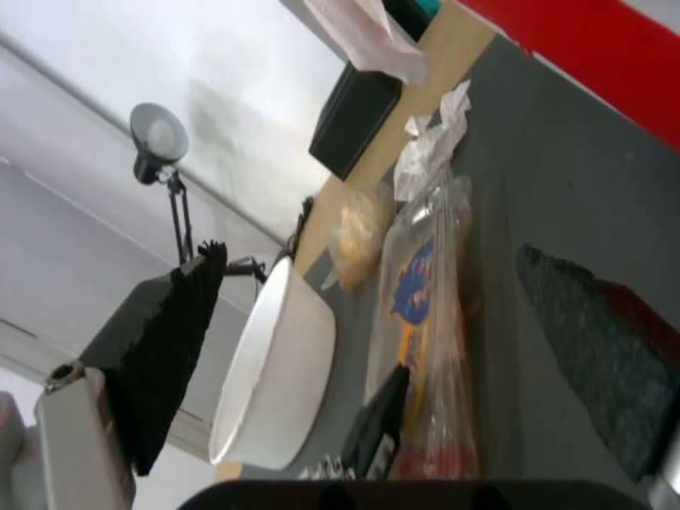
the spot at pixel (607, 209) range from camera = 0.197 meters
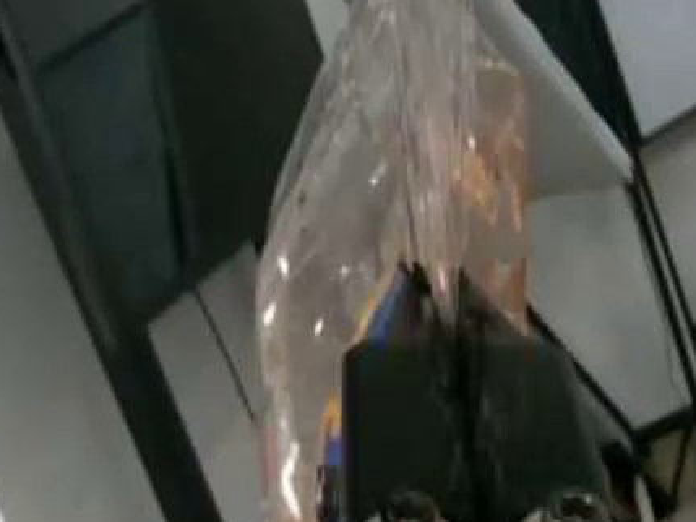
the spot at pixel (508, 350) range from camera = 0.121 meters
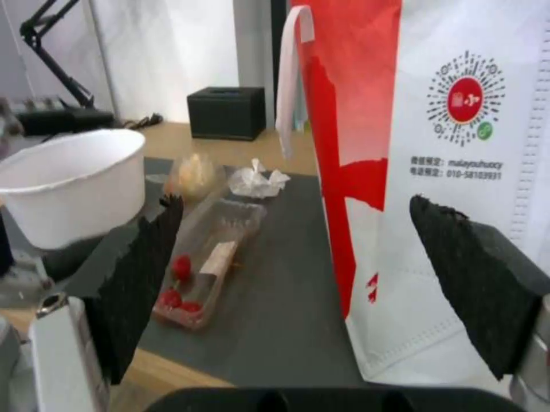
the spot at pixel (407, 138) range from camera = 0.196 meters
